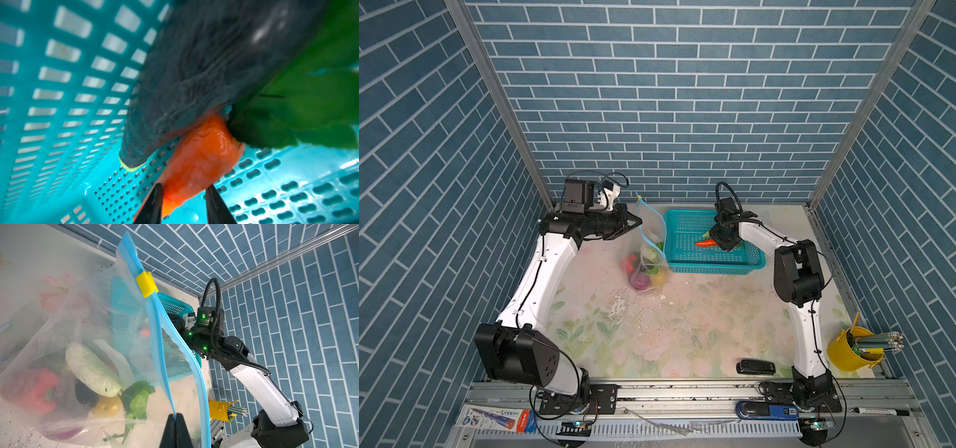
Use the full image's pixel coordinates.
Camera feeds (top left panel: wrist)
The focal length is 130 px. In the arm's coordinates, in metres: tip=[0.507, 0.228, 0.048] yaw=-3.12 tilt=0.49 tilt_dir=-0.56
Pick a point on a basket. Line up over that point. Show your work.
Basket: pixel (58, 97)
Where the gripper would land: (181, 189)
Gap right in the picture ≈ -0.040 m
Gap up in the picture ≈ 0.066 m
Picture right, in the arm's axes = (cos(yaw), sin(yaw)) = (cos(-3.12), sin(-3.12)) = (-1.000, -0.022)
Picture up, in the arm's axes = (-sin(yaw), cos(yaw)) = (0.022, -1.000)
Move = gap right × picture right + gap up × picture up = -0.040 × (-1.000, -0.022) + 0.066 × (0.022, -1.000) = (0.041, -0.065) m
New position = tip + move = (0.507, 0.228) + (0.041, -0.065) = (0.548, 0.163) m
Length of the move = √(0.041² + (-0.065)²) = 0.077 m
Lined up already (within 0.02 m)? 0.077 ≥ 0.02, so no
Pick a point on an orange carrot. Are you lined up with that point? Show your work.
Orange carrot: pixel (200, 161)
Where the gripper would land: (181, 189)
Gap right in the picture ≈ 0.017 m
Gap up in the picture ≈ 0.031 m
Picture right, in the arm's axes = (cos(yaw), sin(yaw)) = (cos(-3.12), sin(-3.12)) = (-1.000, -0.022)
Picture up, in the arm's axes = (-sin(yaw), cos(yaw)) = (0.022, -1.000)
Move = gap right × picture right + gap up × picture up = 0.017 × (-1.000, -0.022) + 0.031 × (0.022, -1.000) = (-0.016, -0.031) m
New position = tip + move = (0.507, 0.228) + (-0.016, -0.031) = (0.491, 0.197) m
Length of the move = √((-0.016)² + (-0.031)²) = 0.035 m
Lined up (within 0.02 m)? 0.035 ≥ 0.02, so no
